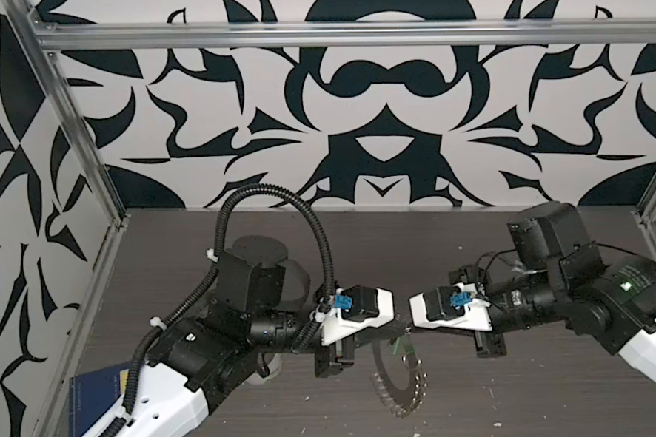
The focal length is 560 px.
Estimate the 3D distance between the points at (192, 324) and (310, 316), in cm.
12.2
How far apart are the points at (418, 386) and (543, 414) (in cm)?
36.0
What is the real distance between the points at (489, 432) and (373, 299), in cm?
47.7
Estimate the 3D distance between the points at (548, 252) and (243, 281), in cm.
29.8
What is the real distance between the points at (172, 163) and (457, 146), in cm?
59.7
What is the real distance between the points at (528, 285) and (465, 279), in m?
0.07
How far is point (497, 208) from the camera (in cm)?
127.3
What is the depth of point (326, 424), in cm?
92.6
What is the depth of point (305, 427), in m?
0.92
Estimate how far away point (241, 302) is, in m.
0.54
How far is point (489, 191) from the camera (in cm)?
124.5
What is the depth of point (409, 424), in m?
0.93
